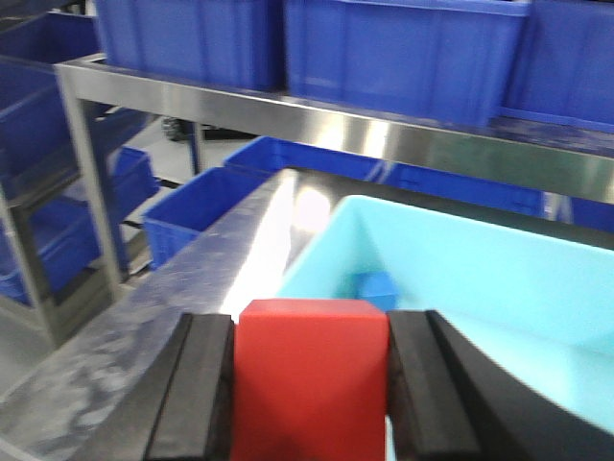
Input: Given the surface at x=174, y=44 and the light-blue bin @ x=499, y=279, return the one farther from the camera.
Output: Of the surface at x=174, y=44 and the light-blue bin @ x=499, y=279, the more distant from the viewpoint is the surface at x=174, y=44.
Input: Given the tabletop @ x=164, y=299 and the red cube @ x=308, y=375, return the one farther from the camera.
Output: Of the tabletop @ x=164, y=299 and the red cube @ x=308, y=375, the more distant from the viewpoint is the tabletop.
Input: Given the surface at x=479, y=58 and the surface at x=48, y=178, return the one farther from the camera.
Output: Of the surface at x=479, y=58 and the surface at x=48, y=178, the more distant from the viewpoint is the surface at x=48, y=178.
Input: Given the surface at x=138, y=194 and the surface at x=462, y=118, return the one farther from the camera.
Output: Of the surface at x=138, y=194 and the surface at x=462, y=118, the more distant from the viewpoint is the surface at x=138, y=194.
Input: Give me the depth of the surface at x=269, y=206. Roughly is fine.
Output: In this image, the depth of the surface at x=269, y=206 is roughly 26 inches.
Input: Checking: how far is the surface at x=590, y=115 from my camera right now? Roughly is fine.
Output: The camera depth at the surface at x=590, y=115 is 28 inches.
